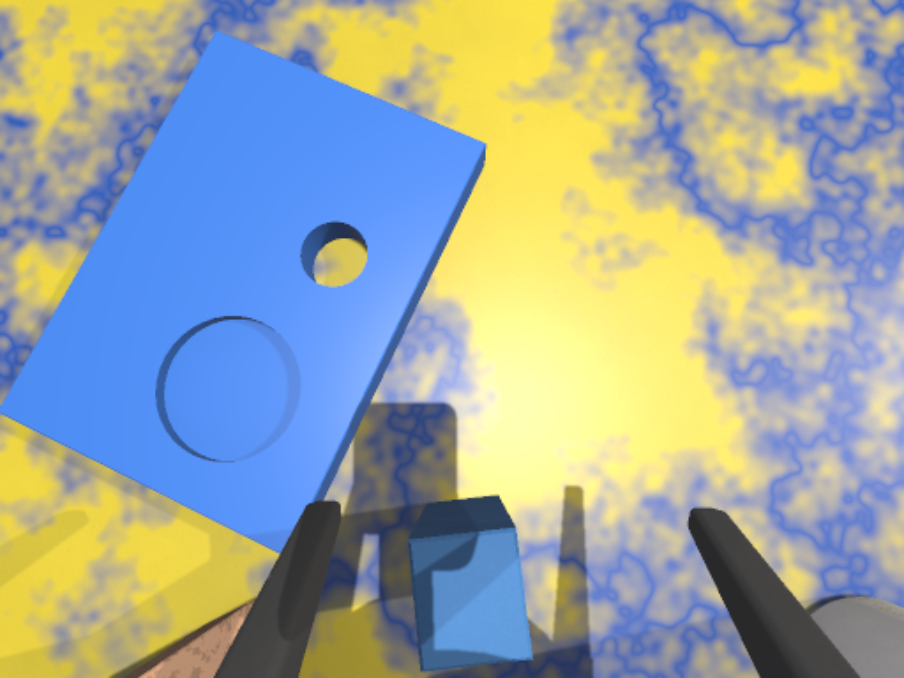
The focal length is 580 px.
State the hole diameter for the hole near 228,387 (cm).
4.8cm
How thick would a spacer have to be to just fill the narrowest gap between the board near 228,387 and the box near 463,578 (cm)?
3.3cm
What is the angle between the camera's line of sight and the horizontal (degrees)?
81 deg
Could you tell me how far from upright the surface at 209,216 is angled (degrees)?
90 deg
